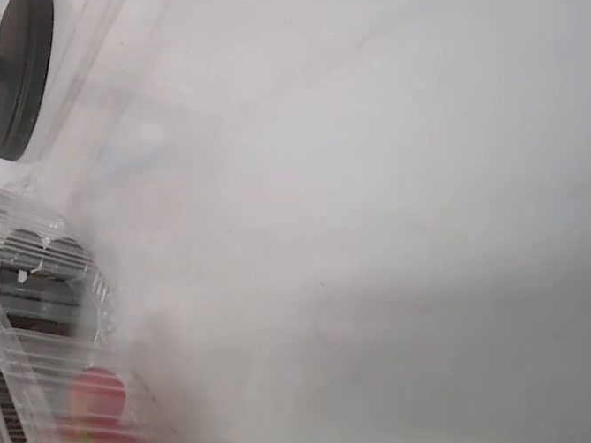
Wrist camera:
How far does the camera sit from the point at [332, 18], in mm?
Answer:
152
What's the front-to-back distance from the point at [337, 360] to the point at [22, 46], relative to the camera, in mm?
Answer:
219
Compute the norm of the vector from the point at [233, 327] to the point at [488, 139]. In mm, please.
Answer:
72
Which is further into the scene, the point at [431, 313] or the point at [233, 327]?
Answer:
point at [233, 327]
